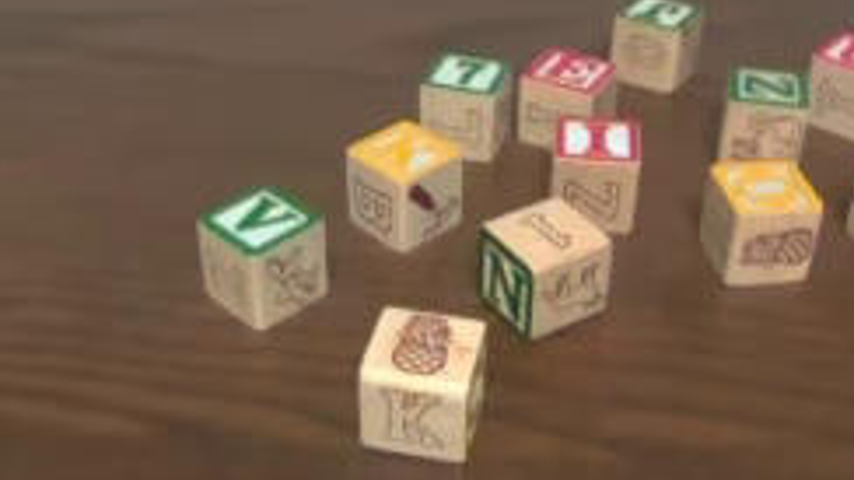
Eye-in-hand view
width check, the block near [544, 250] vs 2 centimetres: is it wider yes
width check, the cube near [264, 250] vs 2.9 centimetres: is it wider yes
Quick one: depth of the cube near [264, 250] in centimetres? Just the number. 35.1
From the camera, how far is the block near [544, 250] in centimetres? Just the number. 34.9
